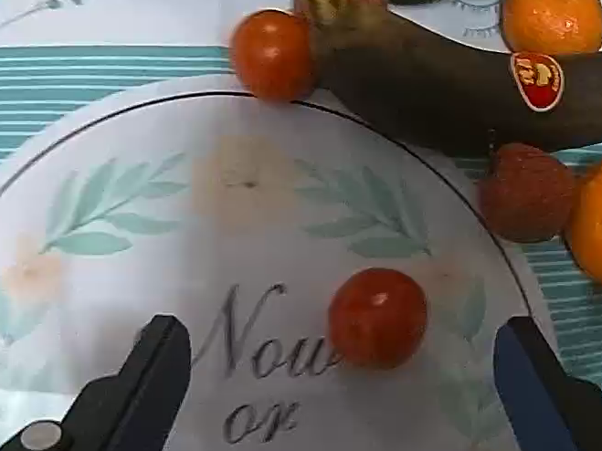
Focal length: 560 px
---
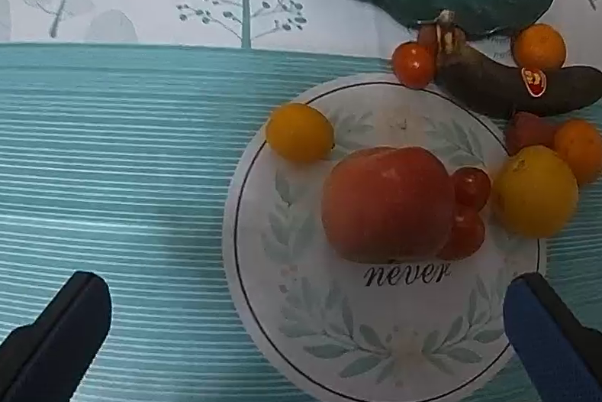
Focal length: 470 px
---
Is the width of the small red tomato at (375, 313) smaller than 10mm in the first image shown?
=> no
